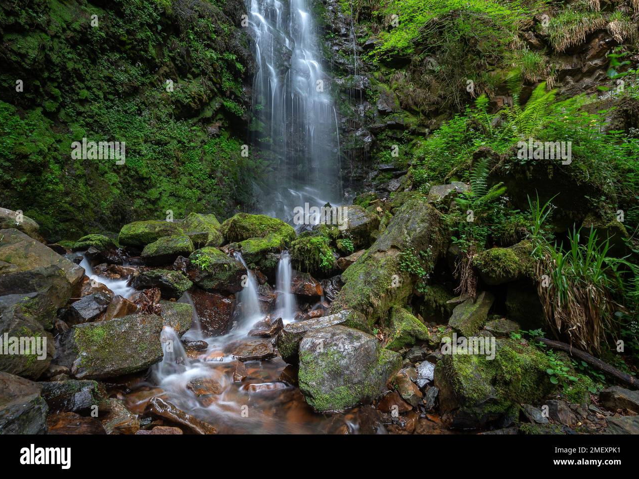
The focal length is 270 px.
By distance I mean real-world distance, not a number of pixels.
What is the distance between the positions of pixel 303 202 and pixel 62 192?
319 inches

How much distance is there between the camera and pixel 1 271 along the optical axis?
3.77m

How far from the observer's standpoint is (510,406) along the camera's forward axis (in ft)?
8.79

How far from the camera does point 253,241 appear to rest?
6.56 metres

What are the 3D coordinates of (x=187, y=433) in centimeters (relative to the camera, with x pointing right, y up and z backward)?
(-133, -195, -272)

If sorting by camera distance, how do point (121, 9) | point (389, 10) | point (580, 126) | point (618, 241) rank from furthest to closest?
point (389, 10)
point (121, 9)
point (580, 126)
point (618, 241)

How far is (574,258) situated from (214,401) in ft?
16.2

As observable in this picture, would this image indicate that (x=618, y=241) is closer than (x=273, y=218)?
Yes

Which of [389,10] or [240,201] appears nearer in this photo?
[240,201]

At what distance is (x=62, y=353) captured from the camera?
320 centimetres

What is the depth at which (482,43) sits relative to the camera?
36.2ft

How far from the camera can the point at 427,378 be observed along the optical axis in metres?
3.37

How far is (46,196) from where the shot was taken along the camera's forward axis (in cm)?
655

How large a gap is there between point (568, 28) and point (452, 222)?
1066cm

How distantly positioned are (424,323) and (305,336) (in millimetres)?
2288

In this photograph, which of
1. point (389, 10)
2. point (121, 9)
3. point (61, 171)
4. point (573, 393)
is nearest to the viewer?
point (573, 393)

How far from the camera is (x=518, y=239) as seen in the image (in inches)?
167

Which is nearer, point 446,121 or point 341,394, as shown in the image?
point 341,394

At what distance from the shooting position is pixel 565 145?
4.15 metres

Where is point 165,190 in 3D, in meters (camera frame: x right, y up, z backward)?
(-5.07, 1.60, -8.91)

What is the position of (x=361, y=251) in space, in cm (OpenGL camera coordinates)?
(102, -28, -647)

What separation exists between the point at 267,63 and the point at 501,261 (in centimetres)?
1409

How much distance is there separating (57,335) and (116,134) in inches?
278
